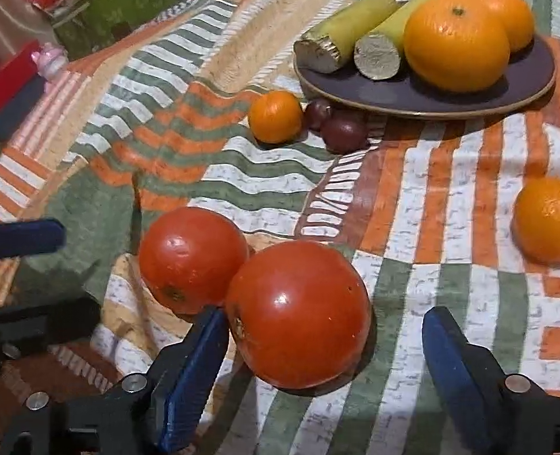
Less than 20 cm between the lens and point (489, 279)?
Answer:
yes
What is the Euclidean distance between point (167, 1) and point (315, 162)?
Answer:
163.3 cm
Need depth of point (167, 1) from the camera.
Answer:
135.4 cm
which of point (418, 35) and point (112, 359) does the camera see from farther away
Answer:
point (418, 35)
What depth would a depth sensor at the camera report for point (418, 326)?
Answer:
11.8 cm
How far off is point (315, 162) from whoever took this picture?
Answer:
19.6 cm
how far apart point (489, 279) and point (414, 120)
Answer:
11.2 cm
